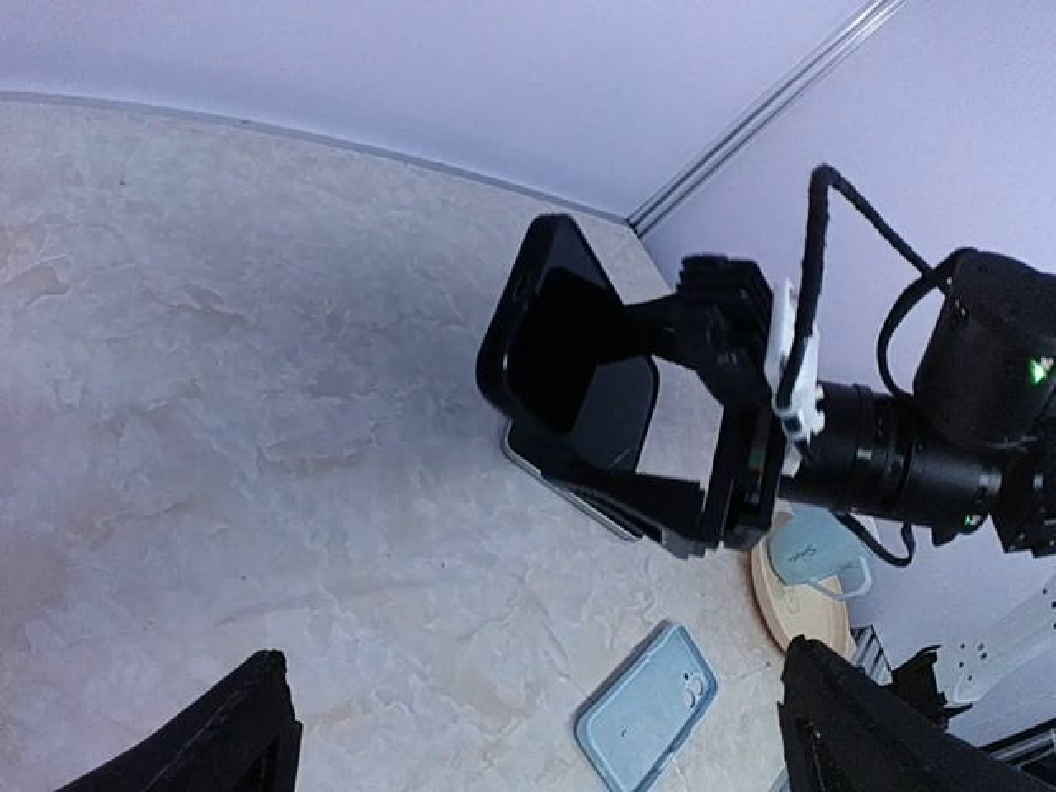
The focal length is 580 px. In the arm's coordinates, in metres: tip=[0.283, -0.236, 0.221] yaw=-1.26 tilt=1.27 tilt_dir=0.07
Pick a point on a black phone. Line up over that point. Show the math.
Black phone: at (566, 396)
Going straight down, the gripper lands at: (257, 748)
Gap right in the image: about 0.044 m
Gap up in the image: about 0.117 m
Image right, in the arm's axes = (cos(yaw), sin(yaw)) = (cos(-1.26), sin(-1.26)) = (0.306, -0.952)
Image up, in the arm's axes = (-sin(yaw), cos(yaw)) = (0.952, 0.306)
Move = gap right * image right + gap up * image up = 0.044 * (0.306, -0.952) + 0.117 * (0.952, 0.306) = (0.125, -0.006) m
New position = tip + move = (0.283, -0.236) + (0.125, -0.006) = (0.408, -0.242) m
Distance to move = sqrt(0.125^2 + (-0.006)^2) = 0.125 m
Lined up already (within 0.02 m)? 0.125 >= 0.02, so no
